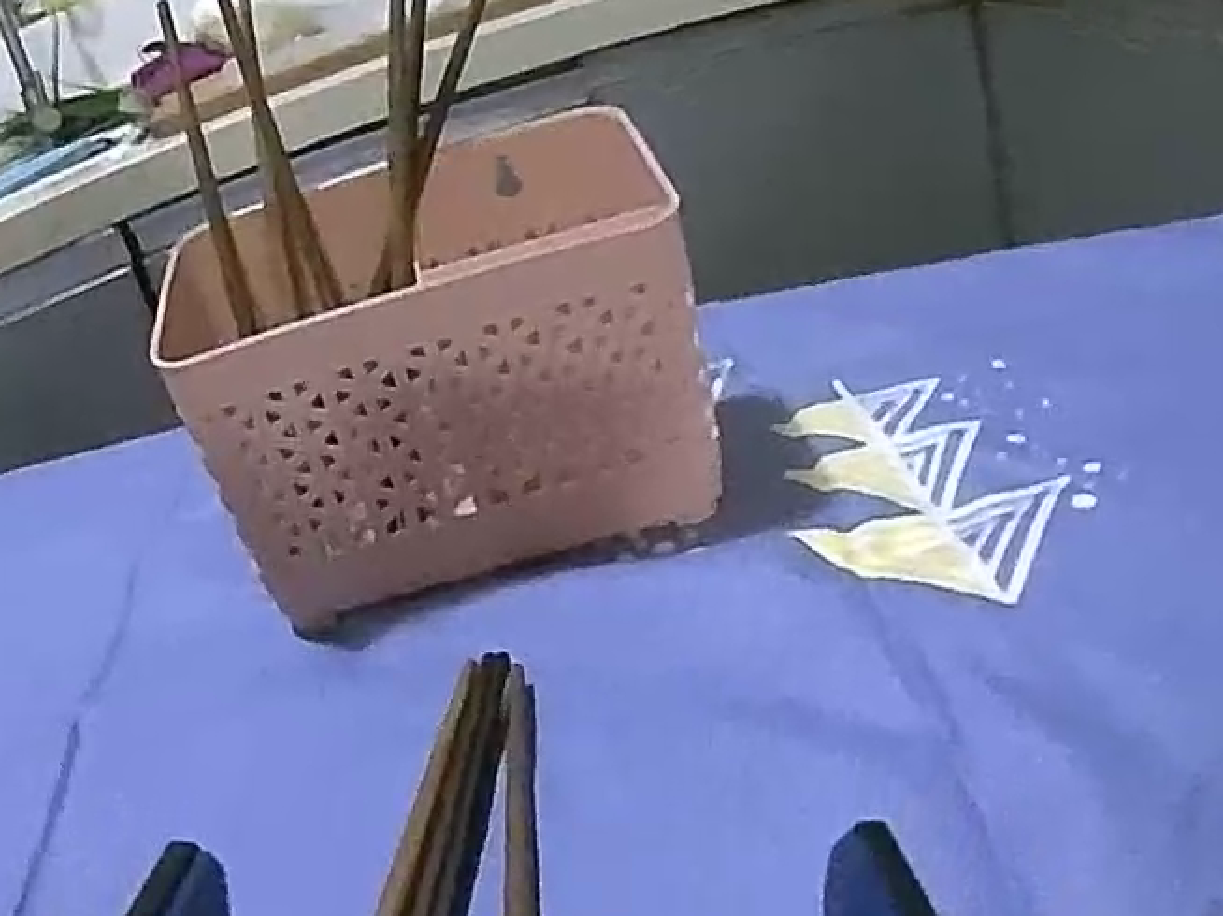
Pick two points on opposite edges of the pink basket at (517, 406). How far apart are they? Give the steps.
Physical size ≈ 15.5 cm
Opposite edges: (190, 435), (692, 299)
Size in pixels = √((692 - 190)² + (435 - 299)²) = 520 px
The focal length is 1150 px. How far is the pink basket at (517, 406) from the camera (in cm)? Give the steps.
Distance from the camera = focal length · physical size / size in pixels = 1150 · 15.5 / 520 = 34.3 cm
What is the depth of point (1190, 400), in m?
0.349
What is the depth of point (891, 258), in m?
0.981
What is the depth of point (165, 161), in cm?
80.1
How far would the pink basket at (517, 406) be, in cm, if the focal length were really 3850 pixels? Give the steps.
Distance from the camera = focal length · physical size / size in pixels = 3850 · 15.5 / 520 = 114.8 cm
